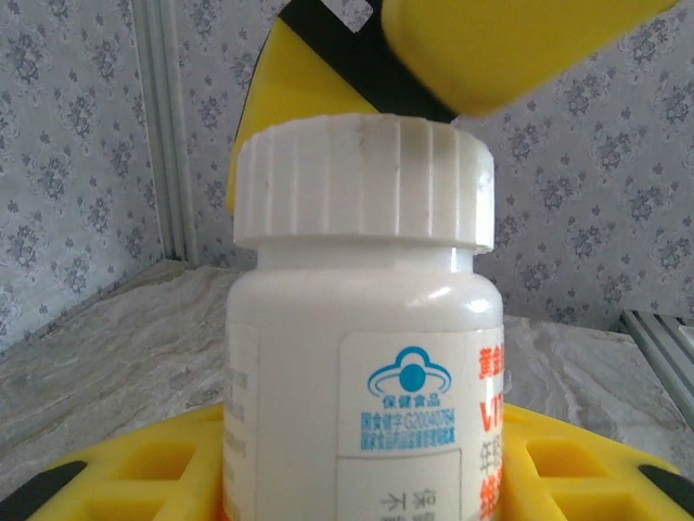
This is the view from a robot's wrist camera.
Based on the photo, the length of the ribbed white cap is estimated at 4 centimeters.
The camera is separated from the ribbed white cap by 5 centimeters.
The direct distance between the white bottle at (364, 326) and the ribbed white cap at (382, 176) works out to 2 centimeters.
